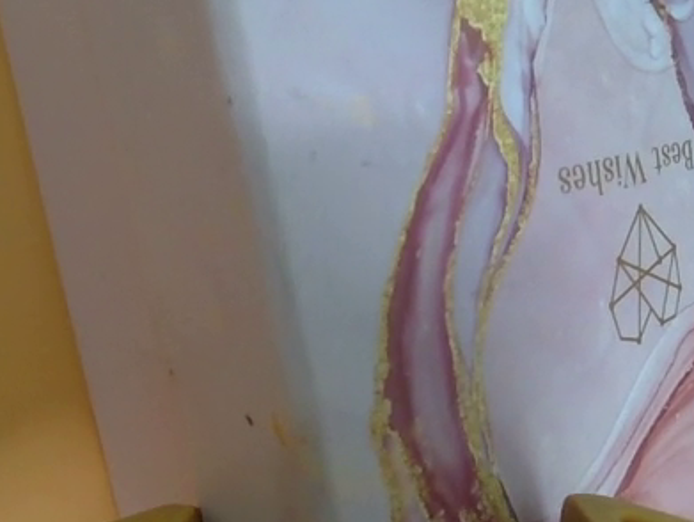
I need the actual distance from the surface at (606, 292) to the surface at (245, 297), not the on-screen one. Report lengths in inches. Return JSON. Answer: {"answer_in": 2.4}
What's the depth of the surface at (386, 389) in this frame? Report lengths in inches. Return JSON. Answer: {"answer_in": 2.9}
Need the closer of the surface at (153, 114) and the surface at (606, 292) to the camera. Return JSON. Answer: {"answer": "surface at (153, 114)"}
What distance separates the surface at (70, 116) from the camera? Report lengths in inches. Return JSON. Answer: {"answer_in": 3.7}
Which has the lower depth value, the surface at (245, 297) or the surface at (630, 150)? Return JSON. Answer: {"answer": "surface at (245, 297)"}
